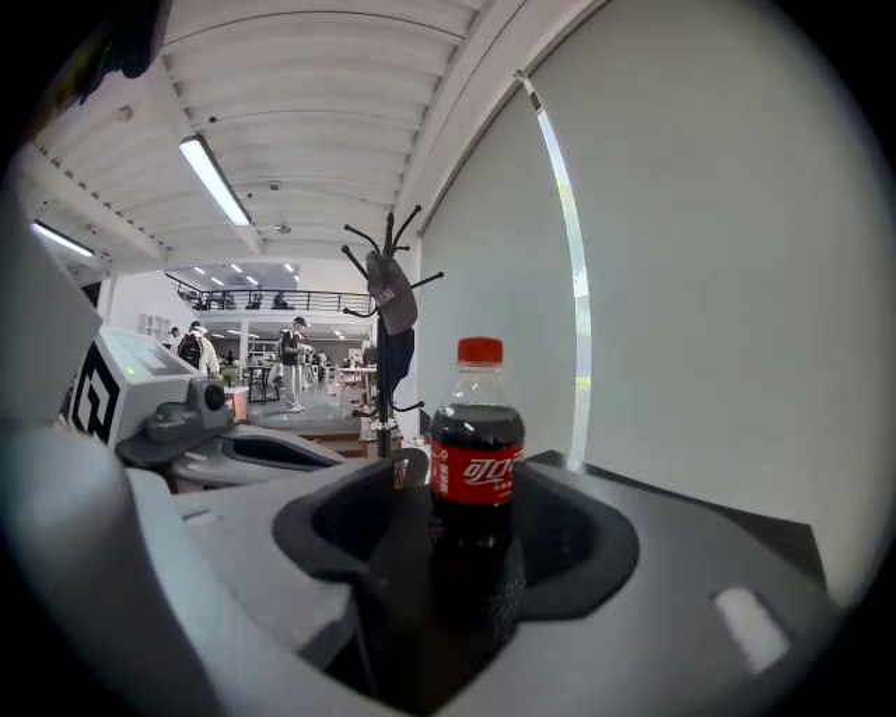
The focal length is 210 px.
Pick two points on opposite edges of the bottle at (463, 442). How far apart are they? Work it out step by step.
Real span ≈ 5.4 cm
Edges: (431, 442), (522, 444)
Span in the image = √((522 − 431)² + (444 − 442)²) = 91 px
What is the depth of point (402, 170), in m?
1.584
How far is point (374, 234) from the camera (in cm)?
267.1
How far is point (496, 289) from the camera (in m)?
0.883
